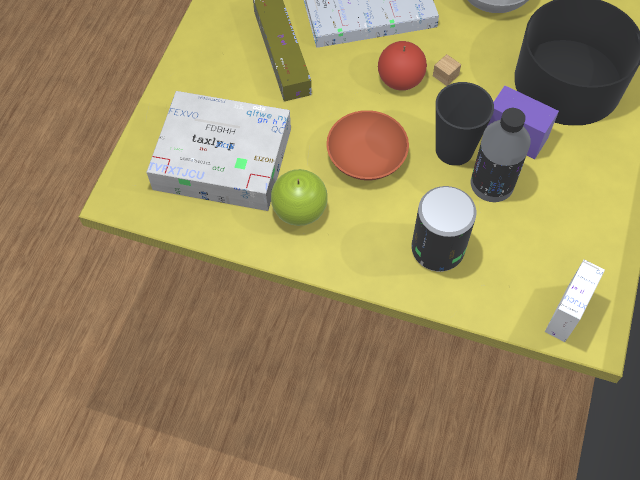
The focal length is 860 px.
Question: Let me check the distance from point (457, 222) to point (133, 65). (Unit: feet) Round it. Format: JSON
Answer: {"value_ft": 5}

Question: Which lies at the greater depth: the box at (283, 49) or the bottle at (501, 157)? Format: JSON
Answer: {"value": "box"}

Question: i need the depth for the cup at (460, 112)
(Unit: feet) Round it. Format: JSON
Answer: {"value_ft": 4}

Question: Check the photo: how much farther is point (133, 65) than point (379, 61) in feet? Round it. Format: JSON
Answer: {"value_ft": 4}

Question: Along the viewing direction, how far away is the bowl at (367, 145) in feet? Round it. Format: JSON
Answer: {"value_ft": 4}

